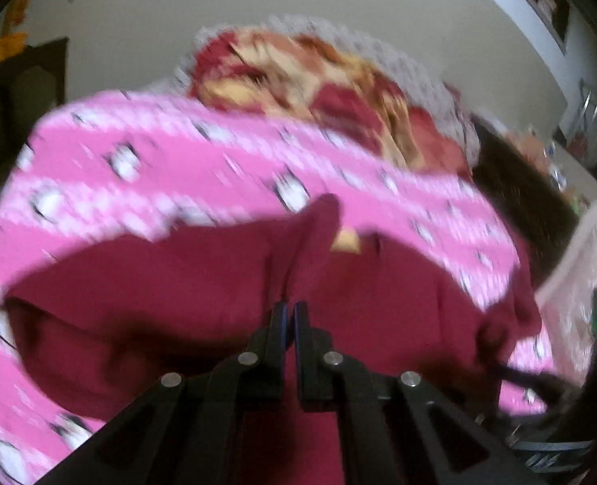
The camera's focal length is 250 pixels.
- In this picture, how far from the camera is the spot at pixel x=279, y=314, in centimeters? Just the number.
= 10.5
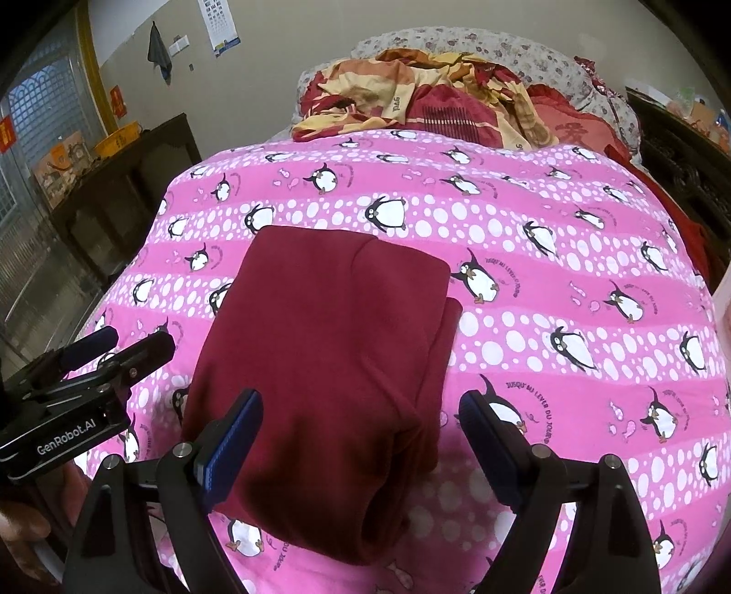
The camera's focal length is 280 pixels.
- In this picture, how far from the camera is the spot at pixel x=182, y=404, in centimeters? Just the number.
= 23.7
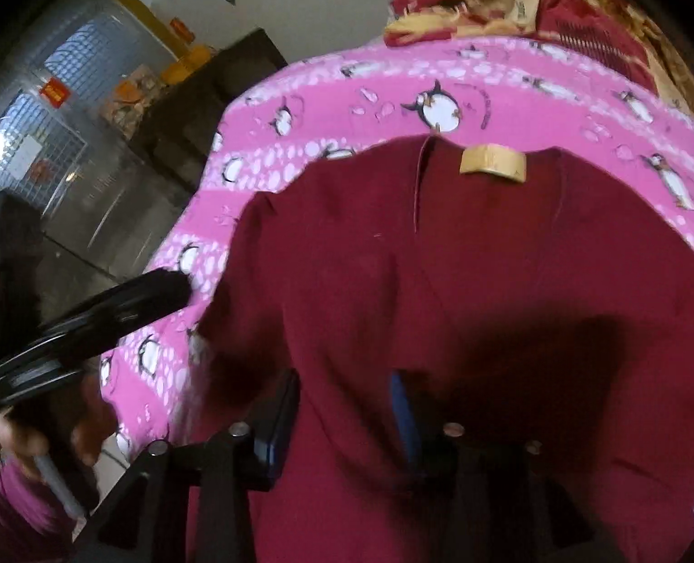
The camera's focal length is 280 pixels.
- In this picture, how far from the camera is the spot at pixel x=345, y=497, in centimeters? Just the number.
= 12.3
